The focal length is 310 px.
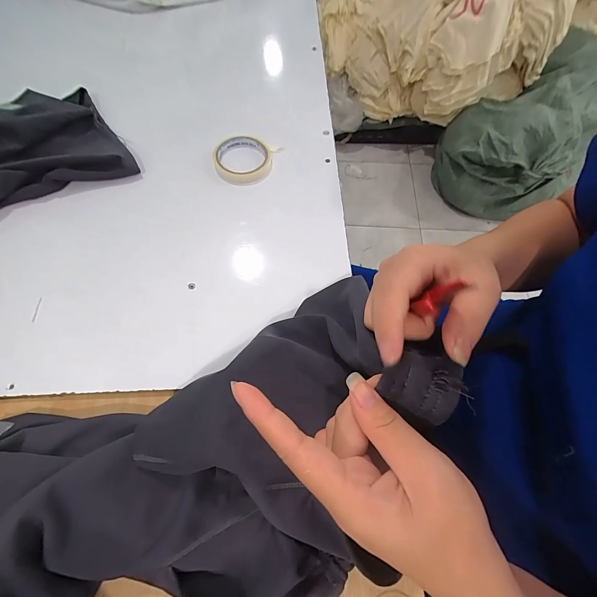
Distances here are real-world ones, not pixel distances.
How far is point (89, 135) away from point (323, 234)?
1.389ft

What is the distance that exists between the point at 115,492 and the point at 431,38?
1667 mm

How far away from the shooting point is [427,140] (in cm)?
163.7

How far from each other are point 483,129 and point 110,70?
4.308 ft

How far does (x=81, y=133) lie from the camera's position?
19.98 inches

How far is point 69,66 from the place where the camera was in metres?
0.870

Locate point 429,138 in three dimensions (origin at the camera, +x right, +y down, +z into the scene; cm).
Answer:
(70.0, -85.2, 163.0)

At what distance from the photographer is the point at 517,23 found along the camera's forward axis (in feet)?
3.856

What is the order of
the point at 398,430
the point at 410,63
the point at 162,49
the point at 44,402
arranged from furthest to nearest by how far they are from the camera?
the point at 410,63 > the point at 162,49 > the point at 44,402 > the point at 398,430

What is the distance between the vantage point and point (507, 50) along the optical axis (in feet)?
4.020

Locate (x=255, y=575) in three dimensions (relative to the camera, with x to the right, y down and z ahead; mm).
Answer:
(-36, 234, 258)

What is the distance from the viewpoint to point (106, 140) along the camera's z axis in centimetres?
50.8

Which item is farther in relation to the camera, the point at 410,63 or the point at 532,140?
the point at 410,63

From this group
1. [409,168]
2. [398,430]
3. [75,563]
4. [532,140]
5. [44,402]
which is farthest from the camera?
[409,168]

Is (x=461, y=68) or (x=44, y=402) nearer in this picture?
(x=44, y=402)

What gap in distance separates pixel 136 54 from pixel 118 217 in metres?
0.663

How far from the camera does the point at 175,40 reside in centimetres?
76.7

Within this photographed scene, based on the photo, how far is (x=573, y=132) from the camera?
1.146 metres

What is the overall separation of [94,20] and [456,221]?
1429mm

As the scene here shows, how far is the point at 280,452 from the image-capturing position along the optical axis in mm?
149

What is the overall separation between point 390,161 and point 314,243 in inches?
50.84

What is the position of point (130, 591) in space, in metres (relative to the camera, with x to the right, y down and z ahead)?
(-0.159, 0.277, 0.289)

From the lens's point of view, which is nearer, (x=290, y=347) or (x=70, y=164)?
(x=290, y=347)
